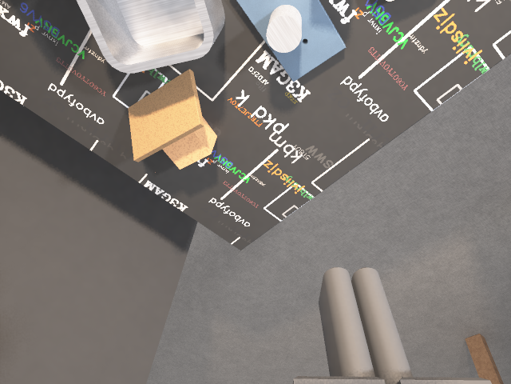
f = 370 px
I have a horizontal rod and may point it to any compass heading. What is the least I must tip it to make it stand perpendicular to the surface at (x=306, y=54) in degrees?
90
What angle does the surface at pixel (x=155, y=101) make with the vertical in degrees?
35
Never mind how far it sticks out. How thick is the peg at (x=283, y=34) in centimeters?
3.1
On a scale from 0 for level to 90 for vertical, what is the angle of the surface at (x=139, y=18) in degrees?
0
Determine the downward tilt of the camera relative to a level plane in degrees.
51
